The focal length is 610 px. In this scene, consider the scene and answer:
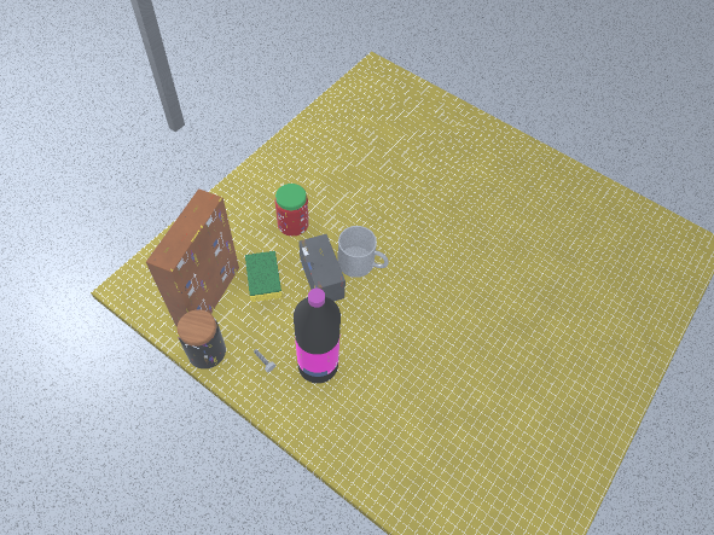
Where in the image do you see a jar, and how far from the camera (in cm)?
[291, 209], 140.2 cm

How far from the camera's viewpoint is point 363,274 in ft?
4.724

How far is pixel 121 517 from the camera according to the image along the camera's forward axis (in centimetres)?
187.1

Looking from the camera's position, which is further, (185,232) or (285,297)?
(285,297)

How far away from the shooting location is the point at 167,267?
1.119m

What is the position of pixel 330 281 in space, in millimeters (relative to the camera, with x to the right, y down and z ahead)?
(-59, 32, 1340)

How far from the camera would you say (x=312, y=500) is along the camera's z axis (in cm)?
192.0

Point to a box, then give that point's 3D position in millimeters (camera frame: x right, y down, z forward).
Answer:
[321,267], at (-79, 0, 1358)

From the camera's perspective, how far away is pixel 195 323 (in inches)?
48.02

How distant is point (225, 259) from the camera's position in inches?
52.66

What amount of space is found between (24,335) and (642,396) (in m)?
1.992

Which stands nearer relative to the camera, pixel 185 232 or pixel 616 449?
pixel 185 232

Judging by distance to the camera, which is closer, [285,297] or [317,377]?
[317,377]

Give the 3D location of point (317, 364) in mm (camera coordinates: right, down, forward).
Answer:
(-80, 192, 1210)

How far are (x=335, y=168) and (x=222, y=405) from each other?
37.26 inches

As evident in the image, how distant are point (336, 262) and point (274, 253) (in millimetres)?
161

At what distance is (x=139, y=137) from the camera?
105.44 inches

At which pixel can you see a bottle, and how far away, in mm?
(317, 336), 1103 mm

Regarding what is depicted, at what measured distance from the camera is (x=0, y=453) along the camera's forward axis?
195.4cm

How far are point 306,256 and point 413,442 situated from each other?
18.32 inches
